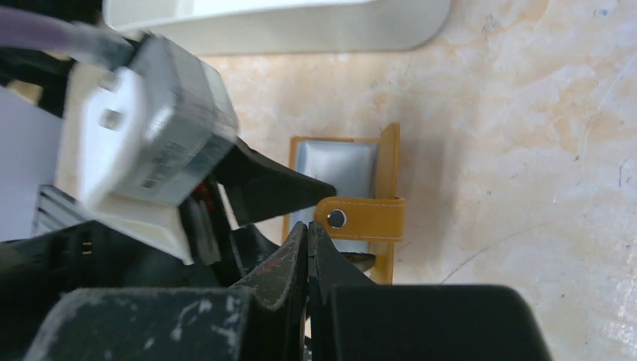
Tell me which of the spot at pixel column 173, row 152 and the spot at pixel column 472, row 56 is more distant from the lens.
It's the spot at pixel column 472, row 56.
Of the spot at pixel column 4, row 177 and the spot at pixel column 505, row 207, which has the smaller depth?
It looks like the spot at pixel column 505, row 207 is nearer.
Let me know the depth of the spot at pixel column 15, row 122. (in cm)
That's 55.8cm.
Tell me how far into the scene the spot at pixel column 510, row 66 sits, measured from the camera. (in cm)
20.9cm or so.
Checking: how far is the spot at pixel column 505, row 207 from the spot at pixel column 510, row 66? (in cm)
That's roughly 9.2cm.
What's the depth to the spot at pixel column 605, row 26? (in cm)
Maybe 18.5cm.
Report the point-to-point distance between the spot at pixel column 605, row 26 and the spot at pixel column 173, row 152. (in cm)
My estimate is 24.0cm.
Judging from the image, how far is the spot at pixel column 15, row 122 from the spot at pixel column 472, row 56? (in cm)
It comes to 71.7cm.
